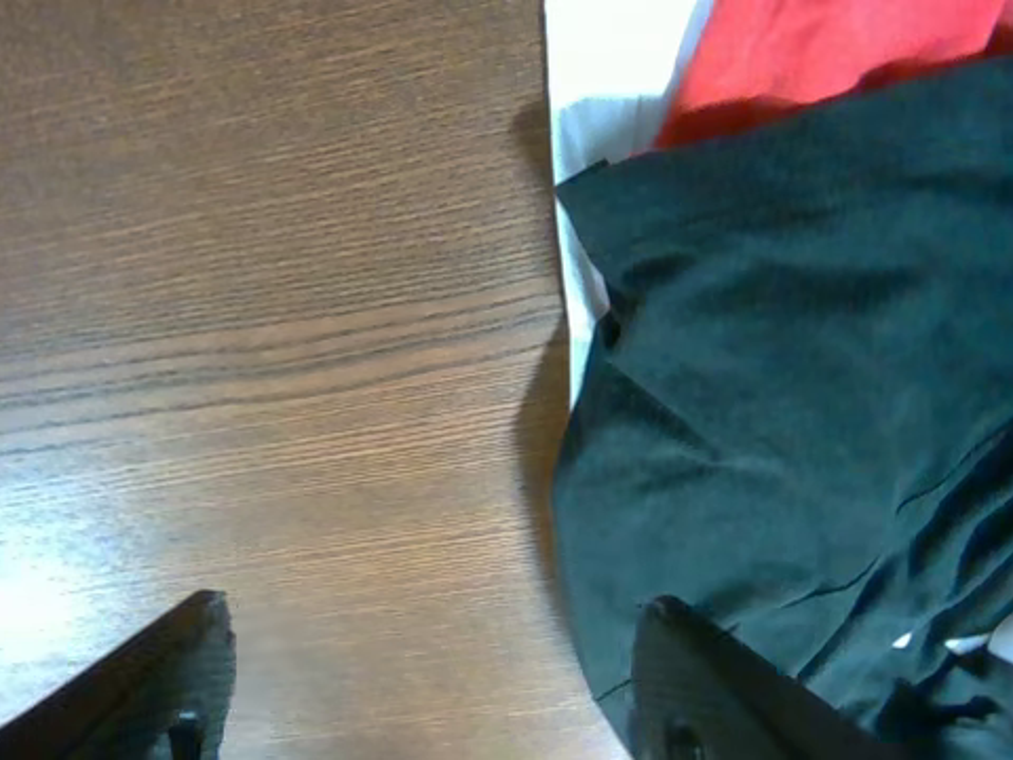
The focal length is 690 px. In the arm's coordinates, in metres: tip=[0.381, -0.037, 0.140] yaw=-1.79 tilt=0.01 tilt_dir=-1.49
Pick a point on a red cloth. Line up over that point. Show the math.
Red cloth: at (819, 51)
Spot straight below the gripper: (429, 299)
Gap right in the image ≈ 0.106 m
Gap up in the image ≈ 0.077 m
Image right, in the arm's axes = (cos(yaw), sin(yaw)) = (cos(-1.79), sin(-1.79)) = (-0.217, -0.976)
Image up, in the arm's axes = (-sin(yaw), cos(yaw)) = (0.976, -0.217)
Move = gap right × image right + gap up × image up = 0.106 × (-0.217, -0.976) + 0.077 × (0.976, -0.217) = (0.052, -0.120) m
New position = tip + move = (0.381, -0.037) + (0.052, -0.120) = (0.433, -0.157) m
Length of the move = √(0.052² + (-0.120)²) = 0.131 m
Lined up to begin with (within 0.02 m)? 0.131 ≥ 0.02, so no
